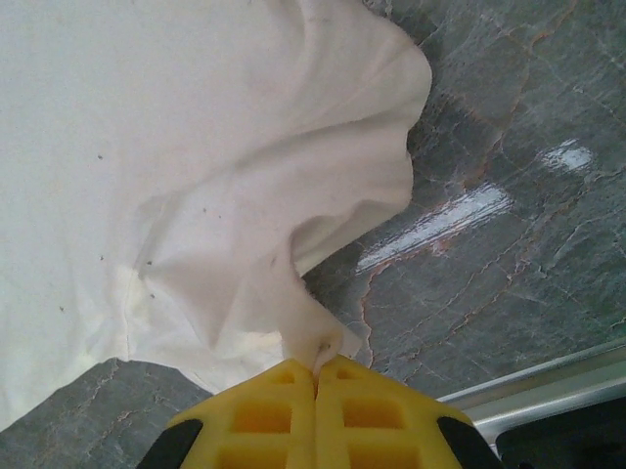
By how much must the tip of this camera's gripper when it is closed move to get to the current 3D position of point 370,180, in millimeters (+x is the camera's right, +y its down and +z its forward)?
(20, -55, 52)

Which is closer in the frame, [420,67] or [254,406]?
[254,406]

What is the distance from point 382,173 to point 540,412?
14.8 cm

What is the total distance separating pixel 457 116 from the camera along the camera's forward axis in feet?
0.446

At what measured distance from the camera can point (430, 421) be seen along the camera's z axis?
0.062 meters

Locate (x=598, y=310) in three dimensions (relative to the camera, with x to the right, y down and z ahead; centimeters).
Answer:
(11.6, 3.3, 15.6)

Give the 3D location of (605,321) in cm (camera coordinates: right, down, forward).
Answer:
(12.1, 3.8, 15.8)

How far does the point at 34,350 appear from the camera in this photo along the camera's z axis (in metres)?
0.240

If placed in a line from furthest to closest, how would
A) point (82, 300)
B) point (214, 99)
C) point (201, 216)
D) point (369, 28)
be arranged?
1. point (82, 300)
2. point (201, 216)
3. point (214, 99)
4. point (369, 28)

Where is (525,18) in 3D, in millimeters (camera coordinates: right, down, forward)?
(66, -67, 120)

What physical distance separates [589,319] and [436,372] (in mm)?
70

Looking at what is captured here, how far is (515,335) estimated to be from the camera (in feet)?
0.554

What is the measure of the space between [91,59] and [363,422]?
16.6cm

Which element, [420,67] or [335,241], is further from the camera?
[335,241]

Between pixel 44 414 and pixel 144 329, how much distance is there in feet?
0.479

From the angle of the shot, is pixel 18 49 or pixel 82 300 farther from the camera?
pixel 82 300

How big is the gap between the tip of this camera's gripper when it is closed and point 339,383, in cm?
1.9

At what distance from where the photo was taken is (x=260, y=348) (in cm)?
18.3

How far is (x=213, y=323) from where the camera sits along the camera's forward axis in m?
0.184

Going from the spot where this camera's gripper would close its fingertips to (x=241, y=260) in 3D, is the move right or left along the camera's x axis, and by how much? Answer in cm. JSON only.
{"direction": "left", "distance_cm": 3.5}

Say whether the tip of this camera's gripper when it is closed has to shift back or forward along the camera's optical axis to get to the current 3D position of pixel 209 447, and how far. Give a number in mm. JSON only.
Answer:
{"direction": "back", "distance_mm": 37}

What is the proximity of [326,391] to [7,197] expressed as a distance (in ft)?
0.668

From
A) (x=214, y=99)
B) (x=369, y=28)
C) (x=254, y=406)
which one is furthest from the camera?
(x=214, y=99)

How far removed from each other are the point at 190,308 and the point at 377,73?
0.440ft

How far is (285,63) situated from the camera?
0.447 ft

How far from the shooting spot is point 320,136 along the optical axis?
0.472 ft

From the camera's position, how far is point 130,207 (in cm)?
17.7
